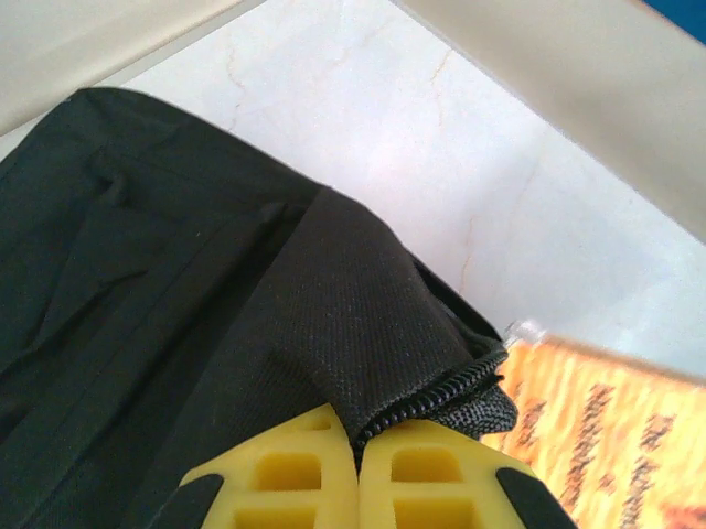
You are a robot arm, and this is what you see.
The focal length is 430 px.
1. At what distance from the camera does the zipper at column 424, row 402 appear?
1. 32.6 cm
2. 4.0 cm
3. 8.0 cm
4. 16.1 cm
3
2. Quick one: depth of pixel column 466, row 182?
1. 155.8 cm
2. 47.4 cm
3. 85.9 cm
2
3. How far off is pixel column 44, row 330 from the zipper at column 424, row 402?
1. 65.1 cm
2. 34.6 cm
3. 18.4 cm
2
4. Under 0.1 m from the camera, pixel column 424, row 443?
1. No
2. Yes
2
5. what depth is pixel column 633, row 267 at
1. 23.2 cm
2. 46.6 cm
2
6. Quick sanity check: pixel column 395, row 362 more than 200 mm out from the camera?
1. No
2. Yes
1
